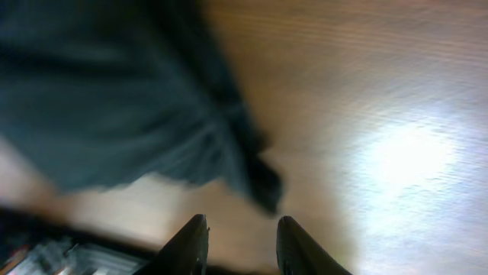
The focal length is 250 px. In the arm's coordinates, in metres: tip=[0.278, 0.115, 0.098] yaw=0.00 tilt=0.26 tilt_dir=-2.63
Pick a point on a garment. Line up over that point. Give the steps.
Garment: pixel (123, 108)
Spot straight below the gripper: (276, 108)
Gap right in the image ≈ -0.135 m
Gap up in the image ≈ -0.015 m
Image right, in the arm's axes = (cos(yaw), sin(yaw)) = (cos(0.00), sin(0.00)) = (1.000, 0.000)
Image up, in the arm's axes = (-sin(yaw), cos(yaw)) = (0.000, 1.000)
Move = gap right × image right + gap up × image up = -0.135 × (1.000, 0.000) + (-0.015) × (0.000, 1.000) = (-0.135, -0.015) m
New position = tip + move = (0.278, 0.115) + (-0.135, -0.015) = (0.143, 0.100) m
Distance to move = √((-0.135)² + (-0.015)²) = 0.136 m
Lined up to begin with (within 0.02 m)? 0.136 ≥ 0.02, so no
